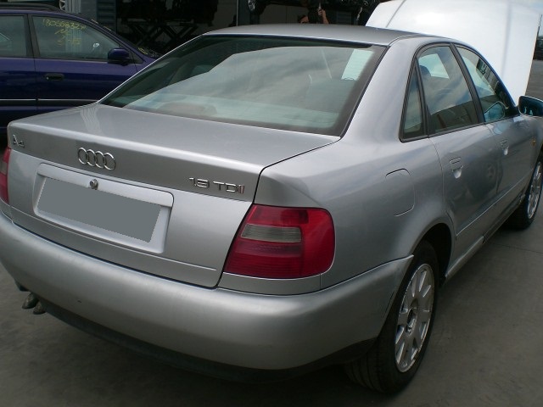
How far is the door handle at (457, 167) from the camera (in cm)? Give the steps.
Edges: (454, 158), (459, 177)
Real size ≈ 8.4 cm
Apparent size = √((459 − 454)² + (177 − 158)²) = 20 px
Focal length ≈ 600 px
Distance = focal length × real size ÷ apparent size = 600 × 8.4 ÷ 20 = 252.0 cm
